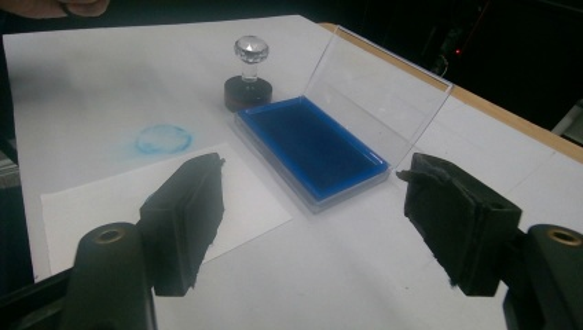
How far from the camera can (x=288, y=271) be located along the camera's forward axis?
19.3cm

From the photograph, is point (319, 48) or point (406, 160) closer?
point (406, 160)

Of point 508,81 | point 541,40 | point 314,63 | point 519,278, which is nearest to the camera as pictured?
point 519,278

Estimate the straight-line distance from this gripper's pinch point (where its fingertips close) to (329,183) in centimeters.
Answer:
13.0

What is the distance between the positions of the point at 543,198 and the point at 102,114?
437 mm

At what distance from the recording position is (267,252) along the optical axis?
0.202 m

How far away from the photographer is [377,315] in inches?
7.08

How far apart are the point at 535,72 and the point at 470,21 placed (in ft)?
1.509

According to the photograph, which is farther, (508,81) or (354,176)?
(508,81)

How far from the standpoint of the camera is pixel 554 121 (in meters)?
1.390

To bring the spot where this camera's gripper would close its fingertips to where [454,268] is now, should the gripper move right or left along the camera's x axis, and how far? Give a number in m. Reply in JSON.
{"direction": "right", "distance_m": 0.034}

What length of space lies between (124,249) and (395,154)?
0.244 metres

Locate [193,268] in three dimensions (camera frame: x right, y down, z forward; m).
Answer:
(-0.025, 0.026, 0.075)

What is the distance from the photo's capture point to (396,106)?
26.6 cm

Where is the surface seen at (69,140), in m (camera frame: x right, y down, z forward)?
(-0.192, -0.021, 0.257)

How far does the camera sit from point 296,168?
24.8 cm

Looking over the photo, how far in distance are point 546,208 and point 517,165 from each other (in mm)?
63

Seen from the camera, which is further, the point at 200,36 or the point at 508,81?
the point at 508,81

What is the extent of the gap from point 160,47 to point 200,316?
0.387 metres

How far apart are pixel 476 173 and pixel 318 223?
18.7cm

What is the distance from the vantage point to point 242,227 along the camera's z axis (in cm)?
21.4

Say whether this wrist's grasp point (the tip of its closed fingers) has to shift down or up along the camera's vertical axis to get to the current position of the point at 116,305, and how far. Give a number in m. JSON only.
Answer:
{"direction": "down", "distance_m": 0.016}

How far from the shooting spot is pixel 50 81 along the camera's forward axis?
1.056ft

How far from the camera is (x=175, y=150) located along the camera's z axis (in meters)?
0.267

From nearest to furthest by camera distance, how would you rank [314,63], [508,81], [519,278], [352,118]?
1. [519,278]
2. [352,118]
3. [314,63]
4. [508,81]

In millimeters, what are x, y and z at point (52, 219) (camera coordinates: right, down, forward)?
(-159, 37, 199)

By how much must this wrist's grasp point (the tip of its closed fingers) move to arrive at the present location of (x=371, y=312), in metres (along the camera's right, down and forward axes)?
(0.040, 0.083, 0.068)
